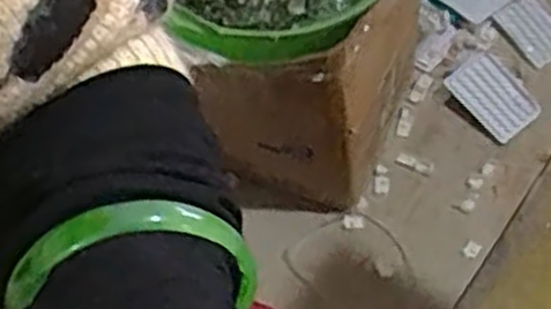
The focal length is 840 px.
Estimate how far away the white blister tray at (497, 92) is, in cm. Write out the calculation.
Edge pixels: (461, 63), (524, 128)
Actual span ≈ 13.2 cm
Span in pixels = √((524 - 461)² + (128 - 63)²) = 91 px
Distance = focal length × actual span / span in pixels = 840 × 13.2 / 91 = 121.8 cm
